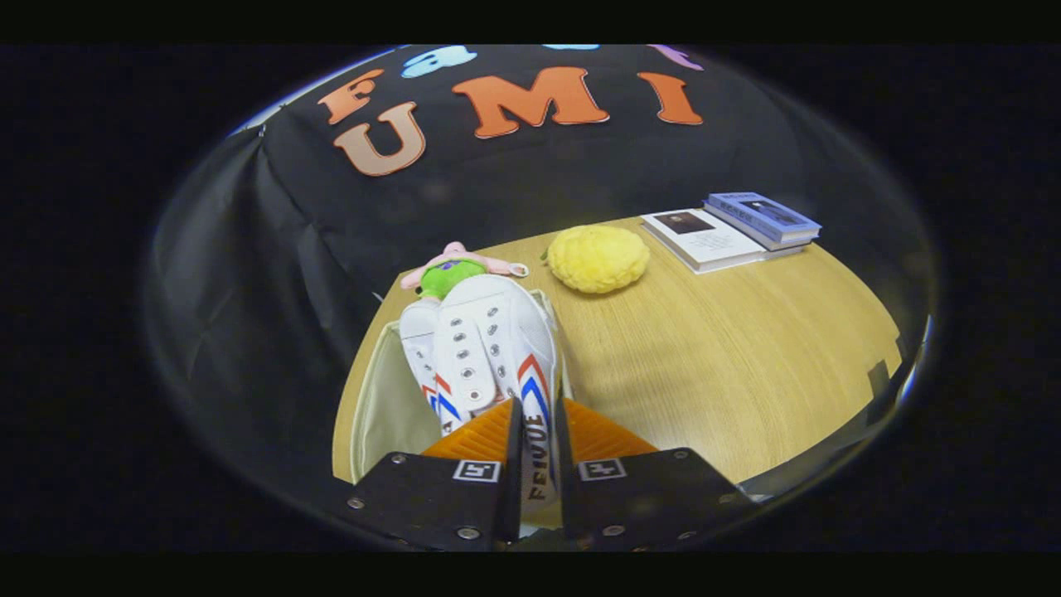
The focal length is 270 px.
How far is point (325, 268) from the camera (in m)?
0.732
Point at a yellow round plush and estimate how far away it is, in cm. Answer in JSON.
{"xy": [598, 254], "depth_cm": 39.7}
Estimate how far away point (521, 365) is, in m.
0.151
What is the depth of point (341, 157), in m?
0.533
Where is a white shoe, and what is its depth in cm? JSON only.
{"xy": [495, 345], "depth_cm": 16.2}
